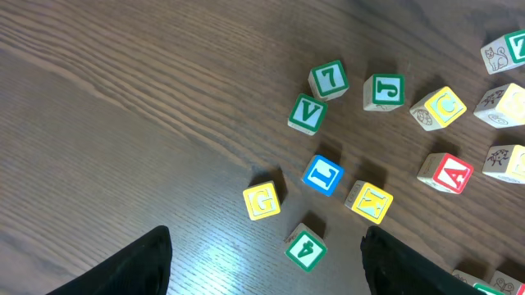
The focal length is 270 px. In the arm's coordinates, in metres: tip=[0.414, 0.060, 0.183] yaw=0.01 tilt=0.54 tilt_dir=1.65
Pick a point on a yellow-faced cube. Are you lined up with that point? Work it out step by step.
Yellow-faced cube: at (261, 199)
Spot straight below the gripper: (269, 197)
Gap right in the image ≈ -0.008 m
Gap up in the image ≈ -0.002 m
Image right, in the arm's axes = (cos(yaw), sin(yaw)) = (cos(0.01), sin(0.01)) = (1.000, 0.010)
Image up, in the arm's axes = (-sin(yaw), cos(yaw)) = (-0.010, 1.000)
Move = gap right × image right + gap up × image up = -0.008 × (1.000, 0.010) + (-0.002) × (-0.010, 1.000) = (-0.008, -0.002) m
Target = tip + move = (0.414, 0.060) + (-0.008, -0.002) = (0.406, 0.058) m
Distance to move = √((-0.008)² + (-0.002)²) = 0.008 m
Lined up (within 0.02 m)? 0.008 < 0.02, so yes
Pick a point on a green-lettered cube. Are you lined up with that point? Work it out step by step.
Green-lettered cube: at (307, 115)
Spot straight below the gripper: (269, 197)
Gap right in the image ≈ 0.035 m
Gap up in the image ≈ 0.079 m
Image right, in the arm's axes = (cos(yaw), sin(yaw)) = (cos(0.01), sin(0.01)) = (1.000, 0.010)
Image up, in the arm's axes = (-sin(yaw), cos(yaw)) = (-0.010, 1.000)
Move = gap right × image right + gap up × image up = 0.035 × (1.000, 0.010) + 0.079 × (-0.010, 1.000) = (0.034, 0.079) m
Target = tip + move = (0.414, 0.060) + (0.034, 0.079) = (0.448, 0.139) m
Distance to move = √(0.034² + 0.079²) = 0.086 m
Lined up (within 0.02 m)? 0.086 ≥ 0.02, so no
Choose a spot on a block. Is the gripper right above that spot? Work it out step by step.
Block: at (440, 107)
Spot straight below the gripper: (269, 197)
Gap right in the image ≈ 0.160 m
Gap up in the image ≈ 0.086 m
Image right, in the arm's axes = (cos(yaw), sin(yaw)) = (cos(0.01), sin(0.01)) = (1.000, 0.010)
Image up, in the arm's axes = (-sin(yaw), cos(yaw)) = (-0.010, 1.000)
Move = gap right × image right + gap up × image up = 0.160 × (1.000, 0.010) + 0.086 × (-0.010, 1.000) = (0.159, 0.088) m
Target = tip + move = (0.414, 0.060) + (0.159, 0.088) = (0.573, 0.148) m
Distance to move = √(0.159² + 0.088²) = 0.182 m
Lined up (within 0.02 m)? 0.182 ≥ 0.02, so no
